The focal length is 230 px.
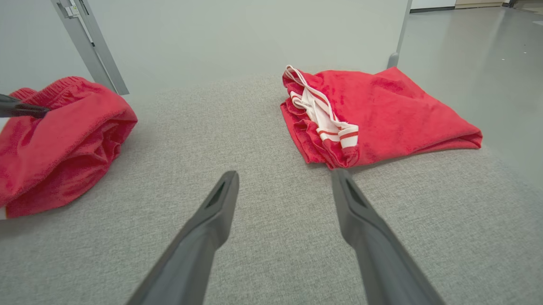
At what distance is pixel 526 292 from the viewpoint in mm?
145

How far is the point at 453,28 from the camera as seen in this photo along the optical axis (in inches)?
92.20

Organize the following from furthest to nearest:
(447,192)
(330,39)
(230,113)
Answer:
(330,39), (230,113), (447,192)

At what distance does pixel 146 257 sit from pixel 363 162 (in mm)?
198

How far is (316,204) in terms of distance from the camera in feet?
0.661

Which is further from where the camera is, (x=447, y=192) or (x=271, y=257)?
(x=447, y=192)

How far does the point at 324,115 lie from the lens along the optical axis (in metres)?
0.259

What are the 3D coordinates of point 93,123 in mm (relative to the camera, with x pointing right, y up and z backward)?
(-163, 27, -213)

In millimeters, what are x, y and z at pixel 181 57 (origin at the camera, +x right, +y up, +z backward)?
(-269, 284, -703)

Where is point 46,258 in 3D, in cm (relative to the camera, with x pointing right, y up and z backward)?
(-17.5, -8.2, -17.3)

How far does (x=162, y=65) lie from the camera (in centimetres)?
70.2

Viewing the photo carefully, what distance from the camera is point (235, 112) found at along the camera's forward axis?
32.1 cm

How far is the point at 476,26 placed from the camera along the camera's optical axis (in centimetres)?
234.2

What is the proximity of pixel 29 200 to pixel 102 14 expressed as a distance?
60.4cm

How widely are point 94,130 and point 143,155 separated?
53 mm

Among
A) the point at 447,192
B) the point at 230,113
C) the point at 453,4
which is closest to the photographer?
the point at 447,192

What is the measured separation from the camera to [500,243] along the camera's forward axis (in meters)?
0.171

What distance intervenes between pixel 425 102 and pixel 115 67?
30.34 inches

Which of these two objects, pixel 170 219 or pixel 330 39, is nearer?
pixel 170 219

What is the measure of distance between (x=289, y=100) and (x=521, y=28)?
3327 mm

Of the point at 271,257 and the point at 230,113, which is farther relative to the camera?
the point at 230,113

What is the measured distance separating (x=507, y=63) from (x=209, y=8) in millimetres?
2053

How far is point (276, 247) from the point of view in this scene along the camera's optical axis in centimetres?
17.5
